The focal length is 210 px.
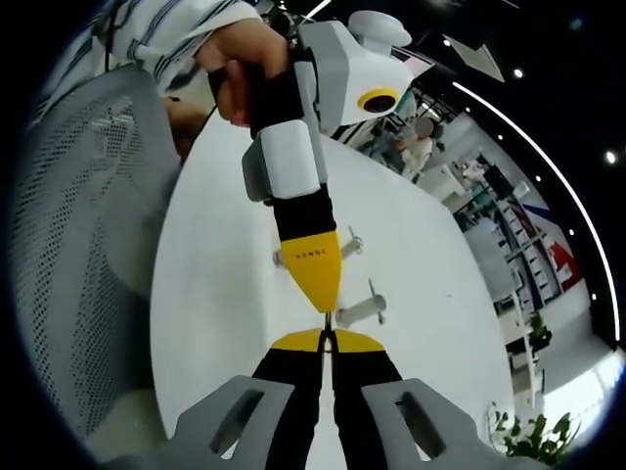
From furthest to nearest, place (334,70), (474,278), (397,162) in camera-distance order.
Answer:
(397,162) > (474,278) > (334,70)

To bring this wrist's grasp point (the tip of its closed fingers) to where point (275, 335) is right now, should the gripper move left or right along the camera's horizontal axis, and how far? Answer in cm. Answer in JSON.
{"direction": "left", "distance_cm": 5.2}

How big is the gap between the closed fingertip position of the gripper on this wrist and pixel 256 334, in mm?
93

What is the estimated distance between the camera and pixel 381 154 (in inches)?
81.53

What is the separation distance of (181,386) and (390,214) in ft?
1.66

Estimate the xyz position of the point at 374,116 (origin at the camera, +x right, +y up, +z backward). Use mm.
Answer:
(37, 91, -130)

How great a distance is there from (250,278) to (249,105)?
170 mm

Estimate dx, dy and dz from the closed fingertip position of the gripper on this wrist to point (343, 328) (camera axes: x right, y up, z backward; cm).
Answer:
(2.1, -4.8, -11.2)

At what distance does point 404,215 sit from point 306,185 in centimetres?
51.4

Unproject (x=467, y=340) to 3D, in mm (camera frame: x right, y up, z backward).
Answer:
(378, -265, -401)

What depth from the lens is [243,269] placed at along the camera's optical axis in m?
0.21

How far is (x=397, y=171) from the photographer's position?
2.09 m

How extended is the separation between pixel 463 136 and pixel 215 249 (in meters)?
6.21

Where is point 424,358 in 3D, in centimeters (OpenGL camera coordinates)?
(17.6, -20.6, -28.4)

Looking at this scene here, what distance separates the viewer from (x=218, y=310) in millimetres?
171

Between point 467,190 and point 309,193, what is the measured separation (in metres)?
4.50

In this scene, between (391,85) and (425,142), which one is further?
(425,142)

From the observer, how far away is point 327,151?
0.49m

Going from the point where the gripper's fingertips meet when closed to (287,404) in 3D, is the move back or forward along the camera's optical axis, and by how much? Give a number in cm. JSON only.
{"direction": "back", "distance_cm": 8.0}

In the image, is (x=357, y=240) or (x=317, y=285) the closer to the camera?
(x=317, y=285)

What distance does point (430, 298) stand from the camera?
0.39m

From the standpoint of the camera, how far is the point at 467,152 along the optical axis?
414.1 centimetres

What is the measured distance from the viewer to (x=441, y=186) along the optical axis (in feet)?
9.37

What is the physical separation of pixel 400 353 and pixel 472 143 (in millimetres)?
6048

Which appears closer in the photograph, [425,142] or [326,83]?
[326,83]

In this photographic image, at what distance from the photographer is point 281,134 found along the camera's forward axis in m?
0.07

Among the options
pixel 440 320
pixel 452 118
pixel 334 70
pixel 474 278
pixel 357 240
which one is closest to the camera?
pixel 334 70
